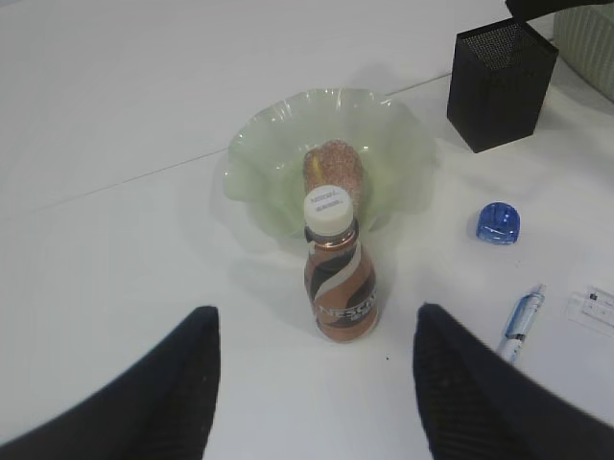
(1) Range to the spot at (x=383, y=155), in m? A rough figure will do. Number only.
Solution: 0.53
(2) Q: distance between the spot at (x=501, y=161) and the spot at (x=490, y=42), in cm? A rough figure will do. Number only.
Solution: 12
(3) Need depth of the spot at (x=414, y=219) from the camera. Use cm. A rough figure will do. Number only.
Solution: 48
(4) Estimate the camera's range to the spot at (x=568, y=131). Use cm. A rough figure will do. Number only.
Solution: 53
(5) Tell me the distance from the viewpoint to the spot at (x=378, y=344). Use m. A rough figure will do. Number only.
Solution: 0.41
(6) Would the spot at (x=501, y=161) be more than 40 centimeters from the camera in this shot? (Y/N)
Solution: Y.
